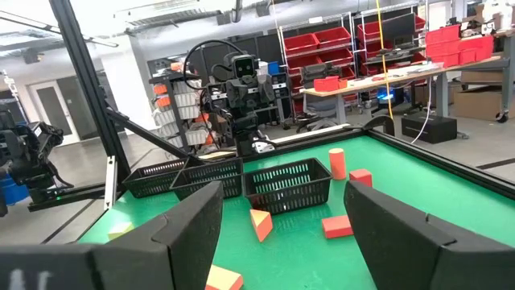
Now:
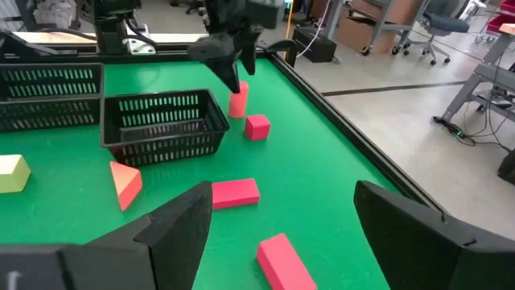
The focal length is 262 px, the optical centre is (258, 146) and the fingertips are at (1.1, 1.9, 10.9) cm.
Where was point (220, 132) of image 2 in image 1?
[326, 180]
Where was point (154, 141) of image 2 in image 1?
[277, 191]
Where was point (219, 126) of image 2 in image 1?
[325, 178]
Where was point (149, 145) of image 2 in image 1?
[274, 195]
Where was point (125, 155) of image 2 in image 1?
[259, 204]
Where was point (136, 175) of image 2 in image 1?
[267, 215]
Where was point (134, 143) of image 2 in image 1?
[264, 194]
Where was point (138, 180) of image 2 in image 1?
[269, 220]
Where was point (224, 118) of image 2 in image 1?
[327, 172]
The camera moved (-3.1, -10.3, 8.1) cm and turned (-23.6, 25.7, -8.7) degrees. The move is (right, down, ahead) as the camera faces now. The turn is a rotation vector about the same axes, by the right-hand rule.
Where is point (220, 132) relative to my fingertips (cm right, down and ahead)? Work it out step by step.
Match in image 1: (326, 180)
Lens distortion: small
Corrected for the turn = (326, 180) rotated by (23.6, -25.7, 8.7) degrees = (208, 70)
Parallax in y = 70 - 132 = -62 px
Pixels from centre = 70 - 146 = -76 px
Depth = (focal length * move down - pixels from centre * move ahead) / parallax = (262 * (-10.3) - (-76) * 8.1) / (-62) = (-2698.6 - (-615.6)) / (-62) = -2083 / (-62) = 33.6 cm
Right of the camera = (x - centre x) * depth / focal length = (220 - 258) * 33.6 / 262 = -4.9 cm
Down from the camera = (y - centre y) * depth / focal length = (132 - 146) * 33.6 / 262 = -1.8 cm
From the fingertips = (right, down, depth) - fingertips = (-4.9, -1.8, 33.6) - (1.1, 1.9, 10.9) = (-6.0, -3.7, 22.7) cm
Between the fingers? no
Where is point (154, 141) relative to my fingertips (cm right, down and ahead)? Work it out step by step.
Match in image 1: (277, 191)
Lens distortion: small
Corrected for the turn = (277, 191) rotated by (23.6, -25.7, 8.7) degrees = (153, 72)
Parallax in y = 72 - 141 = -69 px
Pixels from centre = 72 - 146 = -74 px
Depth = (focal length * move down - pixels from centre * move ahead) / parallax = (262 * (-10.3) - (-74) * 8.1) / (-69) = (-2698.6 - (-599.4)) / (-69) = -2099.2 / (-69) = 30.4 cm
Right of the camera = (x - centre x) * depth / focal length = (154 - 258) * 30.4 / 262 = -12.1 cm
Down from the camera = (y - centre y) * depth / focal length = (141 - 146) * 30.4 / 262 = -0.6 cm
From the fingertips = (right, down, depth) - fingertips = (-12.1, -0.6, 30.4) - (1.1, 1.9, 10.9) = (-13.2, -2.5, 19.5) cm
Between the fingers? no
